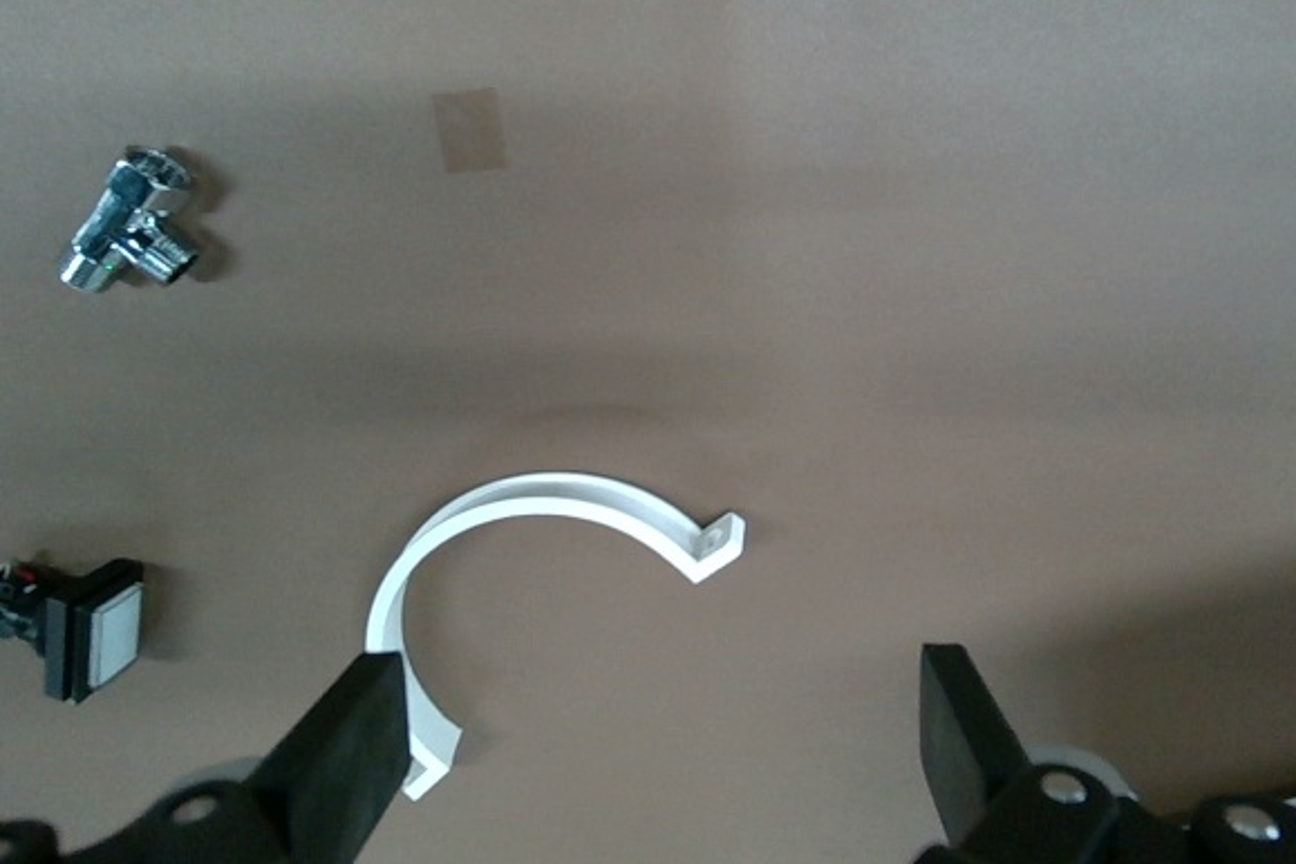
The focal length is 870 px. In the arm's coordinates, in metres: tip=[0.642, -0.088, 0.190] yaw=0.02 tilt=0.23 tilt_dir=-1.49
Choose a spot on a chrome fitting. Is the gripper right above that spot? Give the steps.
Chrome fitting: at (133, 218)
Going straight down, the gripper lands at: (688, 337)
Offset right in the picture ≈ -0.203 m
Offset up in the picture ≈ 0.057 m
Picture right, in the arm's axes = (cos(yaw), sin(yaw)) = (cos(0.02), sin(0.02)) = (1.000, 0.020)
Picture up, in the arm's axes = (-sin(yaw), cos(yaw)) = (-0.020, 1.000)
Move = offset right × picture right + offset up × picture up = -0.203 × (1.000, 0.020) + 0.057 × (-0.020, 1.000) = (-0.204, 0.053) m
Target = tip + move = (0.642, -0.088) + (-0.204, 0.053) = (0.438, -0.035) m
Length of the move = √((-0.204)² + 0.053²) = 0.211 m
Lined up (within 0.02 m)? 0.211 ≥ 0.02, so no
